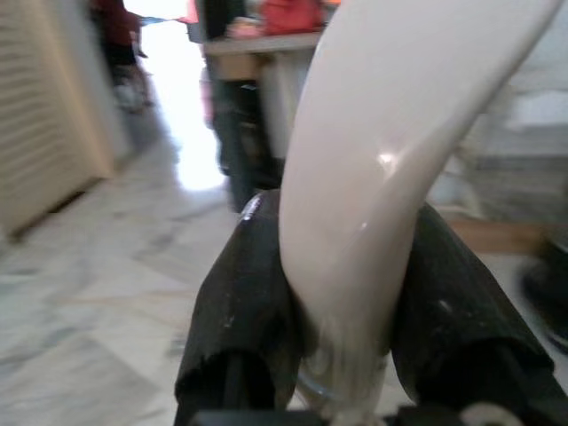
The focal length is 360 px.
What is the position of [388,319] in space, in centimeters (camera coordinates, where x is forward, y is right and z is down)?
(6.5, 1.9, 2.0)

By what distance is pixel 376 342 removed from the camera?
0.067 meters

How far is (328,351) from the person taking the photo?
0.220ft

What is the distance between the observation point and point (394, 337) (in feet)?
0.225

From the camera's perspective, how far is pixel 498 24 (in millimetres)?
70

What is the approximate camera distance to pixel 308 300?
0.063m

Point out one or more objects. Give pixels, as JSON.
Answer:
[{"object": "handle", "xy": [373, 203]}]

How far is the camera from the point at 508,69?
0.236ft

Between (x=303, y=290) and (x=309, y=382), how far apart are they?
24 millimetres

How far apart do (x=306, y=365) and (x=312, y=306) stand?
0.052 feet

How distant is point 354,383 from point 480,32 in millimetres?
74

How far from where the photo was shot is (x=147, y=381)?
90.6 cm

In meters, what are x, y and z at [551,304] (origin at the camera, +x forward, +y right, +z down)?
(0.864, 0.640, 0.232)

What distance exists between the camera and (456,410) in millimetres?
85
